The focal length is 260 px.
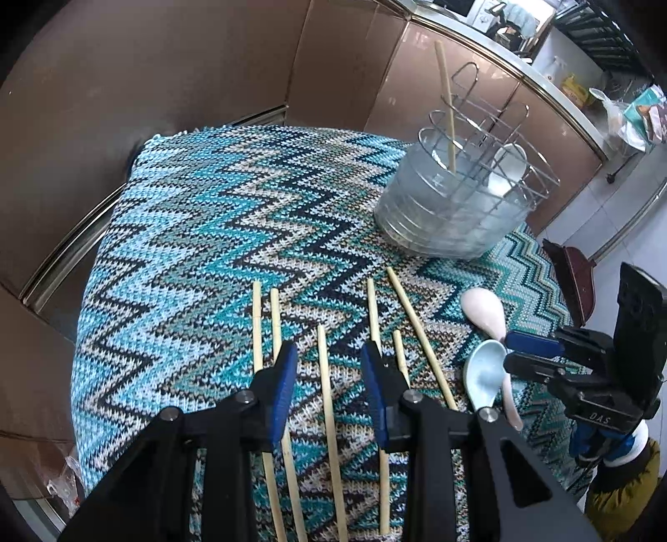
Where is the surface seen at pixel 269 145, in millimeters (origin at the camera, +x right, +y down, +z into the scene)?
(-70, -158, 263)

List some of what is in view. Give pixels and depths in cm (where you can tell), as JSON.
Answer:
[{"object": "zigzag knit cloth", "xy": [200, 232], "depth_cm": 18.9}, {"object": "white spoon", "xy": [506, 168], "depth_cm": 19.2}, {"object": "wire utensil caddy", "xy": [458, 195]}]

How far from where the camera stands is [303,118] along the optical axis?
535 mm

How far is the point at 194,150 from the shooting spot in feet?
0.775

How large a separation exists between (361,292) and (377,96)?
3.258ft

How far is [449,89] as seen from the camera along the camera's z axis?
0.123 meters

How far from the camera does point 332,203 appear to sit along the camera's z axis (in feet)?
0.779

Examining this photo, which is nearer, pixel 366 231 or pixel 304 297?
pixel 304 297

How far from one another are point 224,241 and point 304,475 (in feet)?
0.583

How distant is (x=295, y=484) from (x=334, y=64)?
0.732 metres

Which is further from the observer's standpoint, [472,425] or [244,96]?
[244,96]

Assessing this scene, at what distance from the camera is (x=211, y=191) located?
212mm

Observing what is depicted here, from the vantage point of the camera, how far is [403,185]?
0.189 metres

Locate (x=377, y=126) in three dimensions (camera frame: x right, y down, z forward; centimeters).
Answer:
(20.2, -65.2, 92.8)

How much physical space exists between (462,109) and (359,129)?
0.435m

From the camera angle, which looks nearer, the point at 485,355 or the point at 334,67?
the point at 485,355

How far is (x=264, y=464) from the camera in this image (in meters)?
0.120

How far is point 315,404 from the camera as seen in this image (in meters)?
0.148
